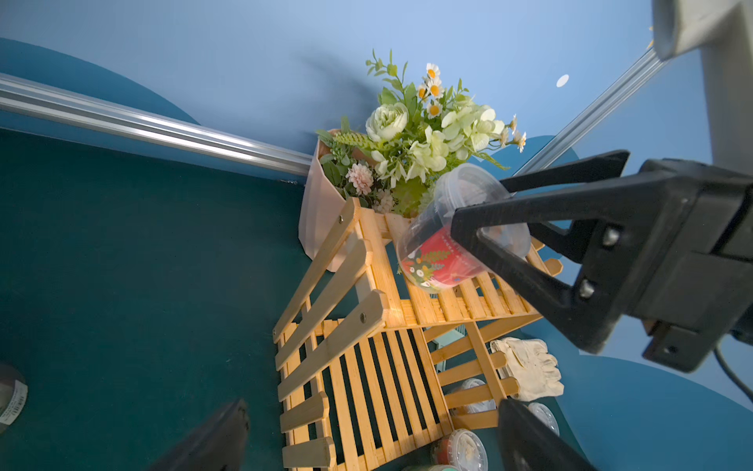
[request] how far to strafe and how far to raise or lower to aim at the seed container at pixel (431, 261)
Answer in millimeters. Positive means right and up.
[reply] +38, +10
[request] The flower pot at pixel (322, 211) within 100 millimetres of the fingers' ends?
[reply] no
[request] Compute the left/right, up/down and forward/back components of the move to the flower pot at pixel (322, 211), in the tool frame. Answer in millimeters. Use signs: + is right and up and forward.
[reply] -68, -29, +294
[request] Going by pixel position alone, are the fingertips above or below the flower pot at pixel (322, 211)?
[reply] below
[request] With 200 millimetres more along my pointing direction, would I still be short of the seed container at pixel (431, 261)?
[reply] no
